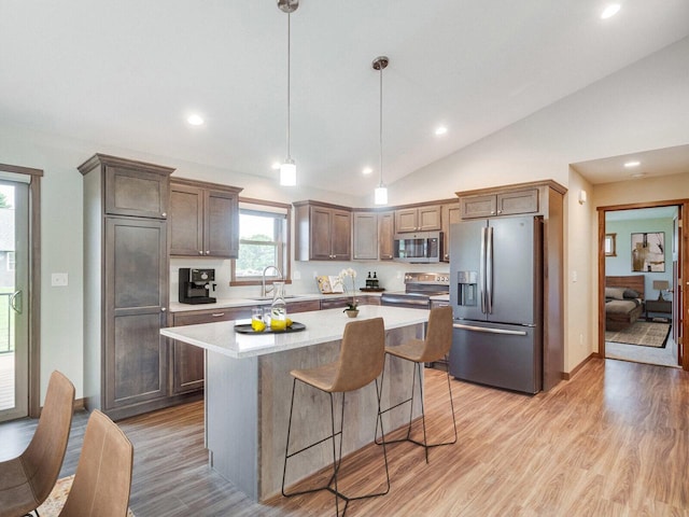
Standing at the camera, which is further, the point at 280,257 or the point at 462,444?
the point at 280,257

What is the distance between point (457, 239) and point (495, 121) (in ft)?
5.07

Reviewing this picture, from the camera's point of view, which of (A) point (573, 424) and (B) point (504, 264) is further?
(B) point (504, 264)

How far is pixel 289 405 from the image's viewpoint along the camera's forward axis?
7.74 ft

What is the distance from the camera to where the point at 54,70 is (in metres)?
2.74

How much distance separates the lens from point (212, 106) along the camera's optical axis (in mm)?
3438

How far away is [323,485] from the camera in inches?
93.0

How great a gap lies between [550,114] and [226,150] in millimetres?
3734

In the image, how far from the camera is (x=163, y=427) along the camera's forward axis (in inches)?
125

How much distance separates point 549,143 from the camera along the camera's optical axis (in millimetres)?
4582

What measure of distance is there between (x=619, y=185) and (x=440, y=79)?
134 inches

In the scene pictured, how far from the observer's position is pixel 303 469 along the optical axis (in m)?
2.43

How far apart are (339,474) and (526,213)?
3.14m

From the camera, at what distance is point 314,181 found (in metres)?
5.45

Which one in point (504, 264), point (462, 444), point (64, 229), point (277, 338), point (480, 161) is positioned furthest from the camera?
point (480, 161)

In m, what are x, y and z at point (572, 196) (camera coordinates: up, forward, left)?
(0.73, 4.63, -2.69)

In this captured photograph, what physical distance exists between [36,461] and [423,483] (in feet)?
6.54

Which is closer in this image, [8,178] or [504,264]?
[8,178]

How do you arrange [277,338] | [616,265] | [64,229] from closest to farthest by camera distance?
[277,338], [64,229], [616,265]

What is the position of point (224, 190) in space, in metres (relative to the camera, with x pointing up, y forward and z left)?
(0.75, 4.27, 1.31)

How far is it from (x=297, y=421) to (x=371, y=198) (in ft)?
14.5

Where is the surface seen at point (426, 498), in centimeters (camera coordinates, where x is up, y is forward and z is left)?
(-137, 224, -47)

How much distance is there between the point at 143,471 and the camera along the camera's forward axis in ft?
8.20
